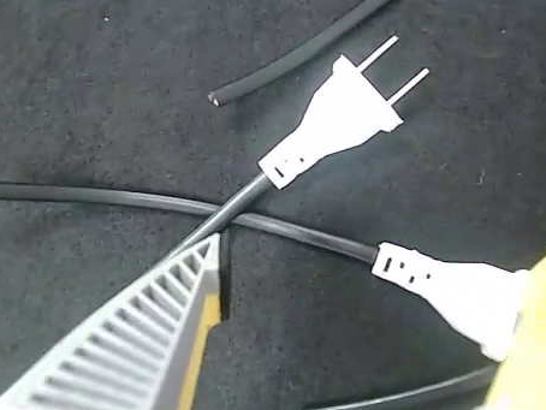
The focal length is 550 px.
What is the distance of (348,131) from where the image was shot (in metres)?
0.146

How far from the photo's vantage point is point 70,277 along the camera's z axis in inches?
6.36

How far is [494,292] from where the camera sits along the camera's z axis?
145 mm

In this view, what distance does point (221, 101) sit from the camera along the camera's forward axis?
6.22 inches

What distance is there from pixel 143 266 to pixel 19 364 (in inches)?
1.83

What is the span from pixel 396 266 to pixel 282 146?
1.78 inches

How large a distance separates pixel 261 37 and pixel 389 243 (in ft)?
0.229

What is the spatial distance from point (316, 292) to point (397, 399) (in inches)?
1.36

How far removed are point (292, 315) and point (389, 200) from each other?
42mm

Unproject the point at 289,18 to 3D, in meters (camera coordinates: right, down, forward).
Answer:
(0.005, -0.055, 0.158)

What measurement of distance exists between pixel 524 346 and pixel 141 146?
0.367 feet

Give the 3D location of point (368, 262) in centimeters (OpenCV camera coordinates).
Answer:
(2.6, 1.6, 15.4)

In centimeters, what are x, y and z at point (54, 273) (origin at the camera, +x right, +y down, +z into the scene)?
(-6.5, 2.0, 16.2)

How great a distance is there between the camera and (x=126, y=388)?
85 mm

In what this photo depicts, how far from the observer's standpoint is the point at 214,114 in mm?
159

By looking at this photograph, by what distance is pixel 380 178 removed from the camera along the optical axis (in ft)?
0.508

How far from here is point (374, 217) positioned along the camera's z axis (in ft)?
0.507

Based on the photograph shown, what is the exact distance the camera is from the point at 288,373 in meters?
0.155
